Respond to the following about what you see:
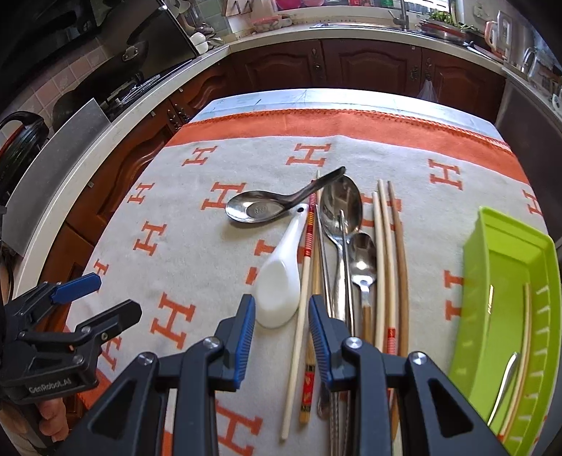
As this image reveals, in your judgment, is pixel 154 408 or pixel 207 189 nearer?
pixel 154 408

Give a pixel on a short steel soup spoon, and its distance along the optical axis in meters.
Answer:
[259, 207], 0.227 meters

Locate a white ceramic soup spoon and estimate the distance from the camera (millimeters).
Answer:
(281,283), 163 millimeters

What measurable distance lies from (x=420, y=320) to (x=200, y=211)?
0.249 m

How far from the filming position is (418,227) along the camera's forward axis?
180mm

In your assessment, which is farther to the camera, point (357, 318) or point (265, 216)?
point (265, 216)

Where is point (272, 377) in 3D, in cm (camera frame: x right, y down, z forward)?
(-0.6, 11.0, 13.7)

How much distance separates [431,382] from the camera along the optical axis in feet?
0.161

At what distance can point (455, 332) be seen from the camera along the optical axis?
0.121m

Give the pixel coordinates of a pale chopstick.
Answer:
[526, 320]

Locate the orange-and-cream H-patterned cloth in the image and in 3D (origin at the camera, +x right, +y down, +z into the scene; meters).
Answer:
(194, 247), at (-0.091, 0.020, 0.220)

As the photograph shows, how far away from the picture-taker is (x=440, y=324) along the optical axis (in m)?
0.129

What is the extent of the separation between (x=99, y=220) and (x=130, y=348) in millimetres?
318

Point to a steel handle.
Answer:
(505,381)

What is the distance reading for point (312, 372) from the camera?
0.130 m

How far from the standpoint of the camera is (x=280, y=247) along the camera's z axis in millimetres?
183

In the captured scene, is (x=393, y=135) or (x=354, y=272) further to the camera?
(x=393, y=135)

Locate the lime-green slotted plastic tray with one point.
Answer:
[505,254]

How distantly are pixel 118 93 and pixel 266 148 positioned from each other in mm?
708

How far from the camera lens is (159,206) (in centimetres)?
27.4

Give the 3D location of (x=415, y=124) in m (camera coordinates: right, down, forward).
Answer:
(0.204, -0.163, 0.268)

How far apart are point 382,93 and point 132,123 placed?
525mm

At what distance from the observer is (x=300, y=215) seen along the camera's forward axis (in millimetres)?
209
